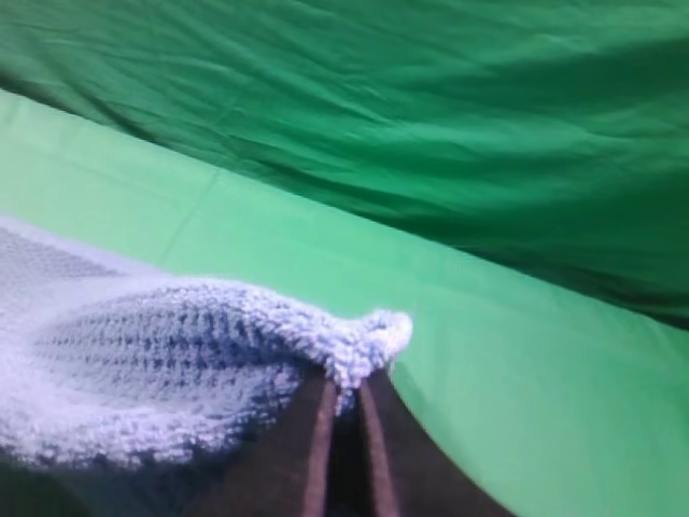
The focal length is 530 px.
Answer this for the image: the table @ x=495, y=355 closer to the camera than the spot at x=45, y=42? Reply YES or NO. -> YES
nearer the camera? the spot at x=65, y=190 or the spot at x=276, y=451 -> the spot at x=276, y=451
Tell me the distance from the viewpoint to the spot at x=67, y=81. -> 57.1 centimetres
From where the camera stands, is the spot at x=287, y=201 or the spot at x=680, y=433 closer? -> the spot at x=680, y=433
Distance of the spot at x=680, y=433 relative to the table @ x=495, y=355? -> 15.4 centimetres
Report the depth value at the spot at x=47, y=129. -> 54.3 centimetres
Please give distance of the spot at x=276, y=451 from the spot at x=45, y=42. -> 59.1 centimetres
